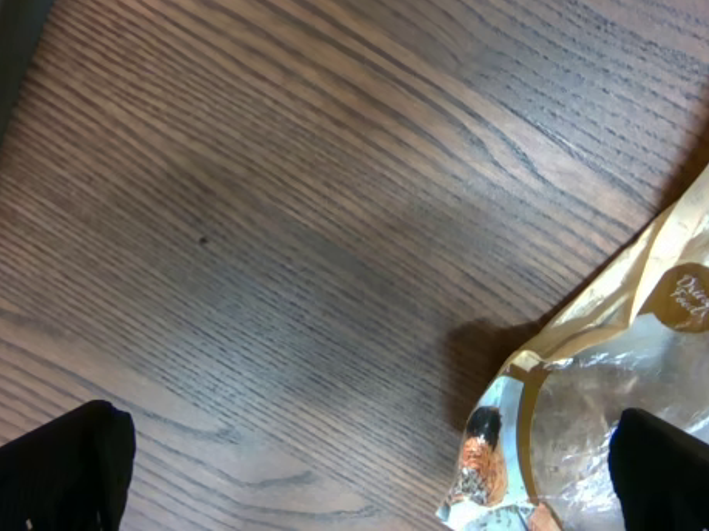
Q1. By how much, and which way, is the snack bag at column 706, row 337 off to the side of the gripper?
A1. 109mm to the right.

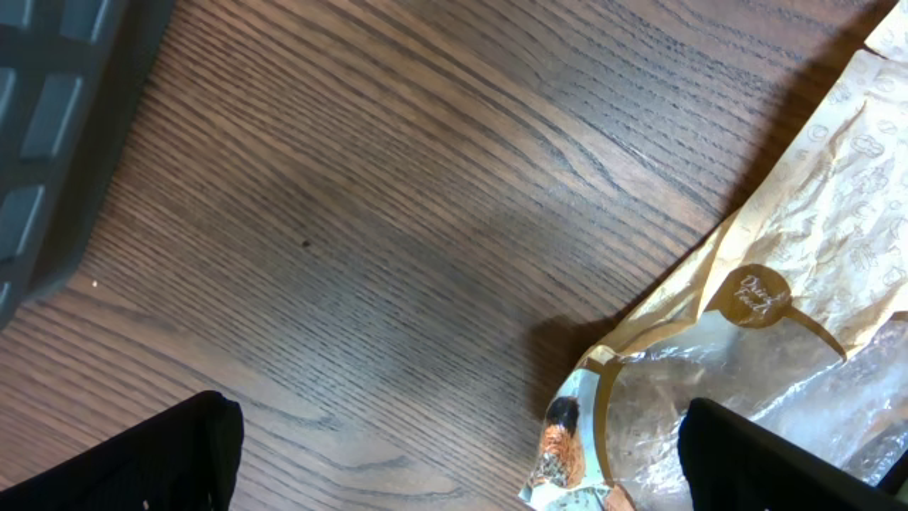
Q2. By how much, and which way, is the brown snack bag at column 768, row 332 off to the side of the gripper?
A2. 109mm to the right.

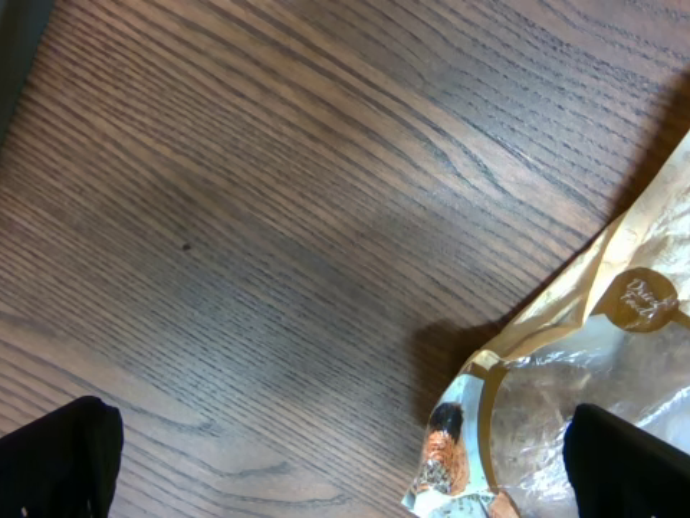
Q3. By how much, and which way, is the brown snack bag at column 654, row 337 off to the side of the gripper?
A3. 109mm to the right.

